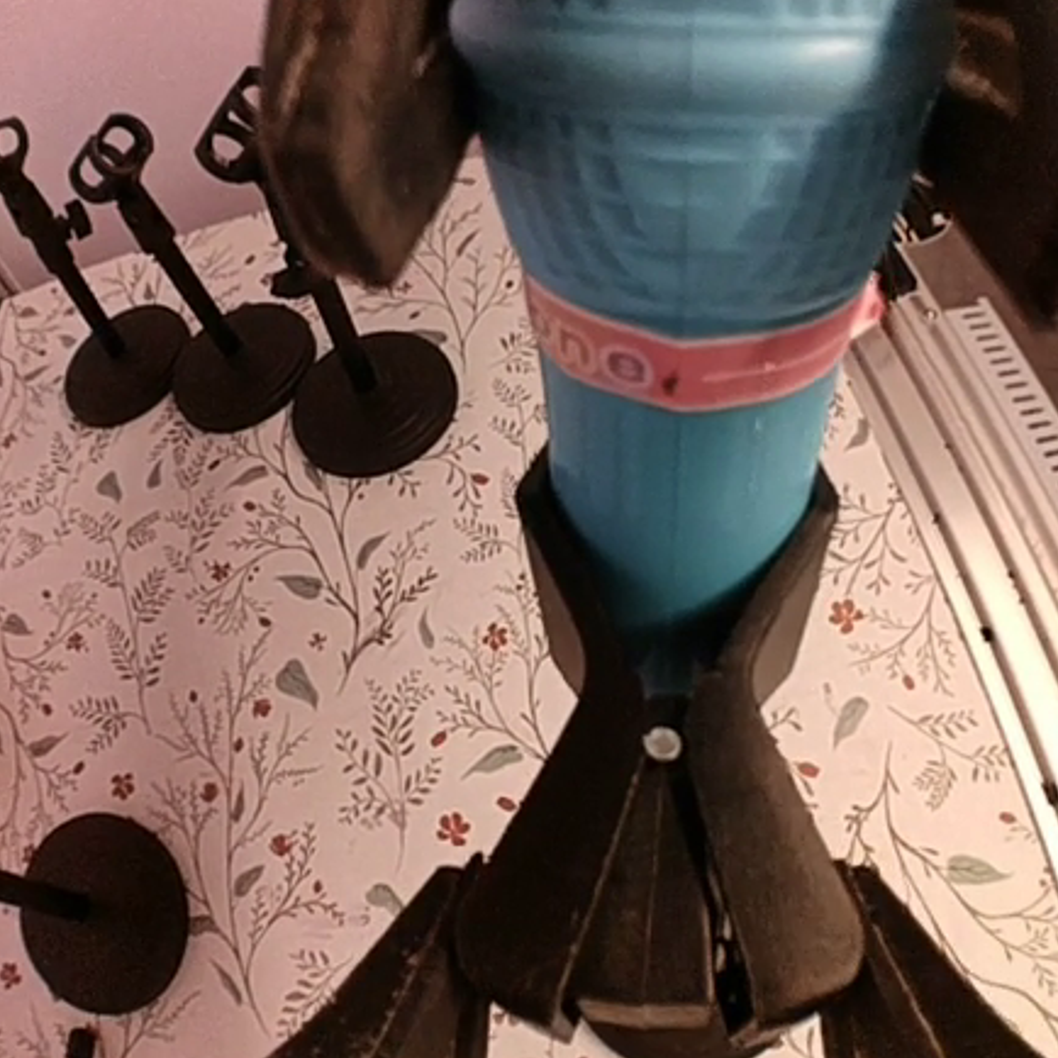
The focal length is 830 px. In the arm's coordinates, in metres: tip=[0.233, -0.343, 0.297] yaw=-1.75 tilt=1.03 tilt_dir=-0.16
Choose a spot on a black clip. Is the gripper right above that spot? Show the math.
Black clip: at (659, 834)
Going straight down, the gripper lands at: (653, 904)
Gap right in the image ≈ 0.001 m
Gap up in the image ≈ 0.006 m
Image right, in the arm's axes = (cos(yaw), sin(yaw)) = (cos(-1.75), sin(-1.75)) = (-0.178, -0.984)
Image up, in the arm's axes = (-sin(yaw), cos(yaw)) = (0.984, -0.178)
Move = gap right * image right + gap up * image up = 0.001 * (-0.178, -0.984) + 0.006 * (0.984, -0.178) = (0.006, -0.002) m
Goal = tip + move = (0.233, -0.343) + (0.006, -0.002) = (0.239, -0.345) m
Length of the move = sqrt(0.006^2 + (-0.002)^2) = 0.006 m
Lined up (within 0.02 m)? 0.006 < 0.02, so yes
